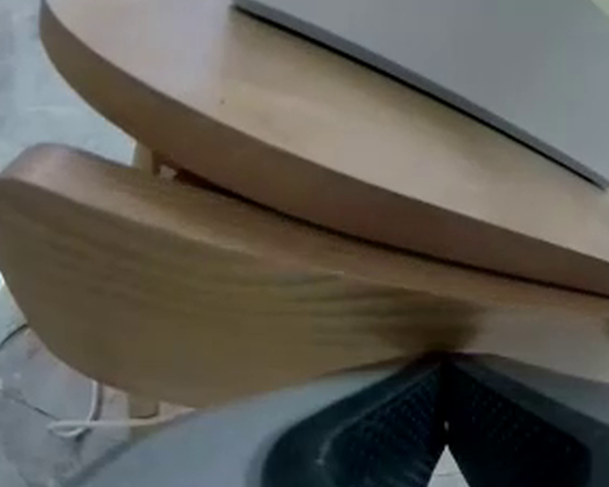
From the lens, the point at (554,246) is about 7.5 centimetres away.
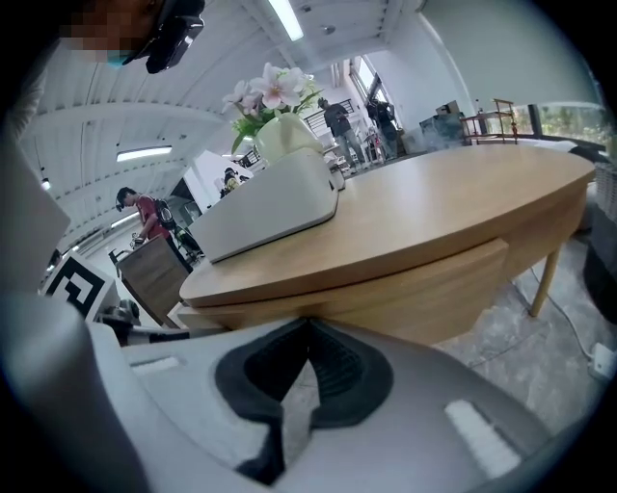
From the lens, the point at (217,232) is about 20.1 centimetres away.
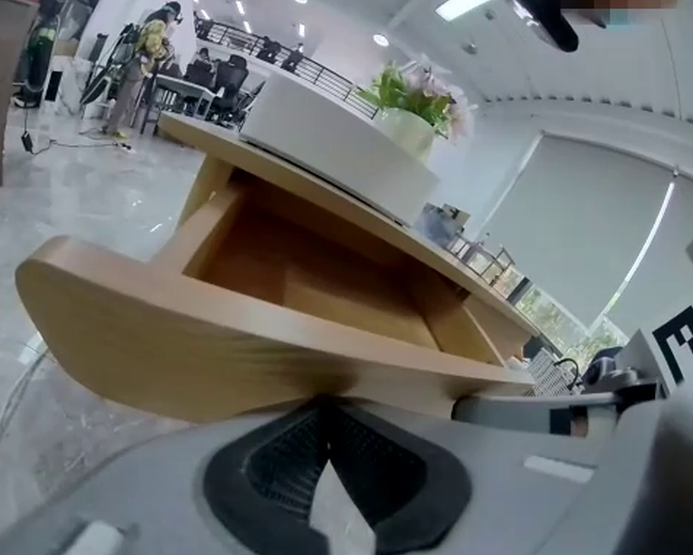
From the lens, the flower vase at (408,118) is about 29.5 centimetres away.
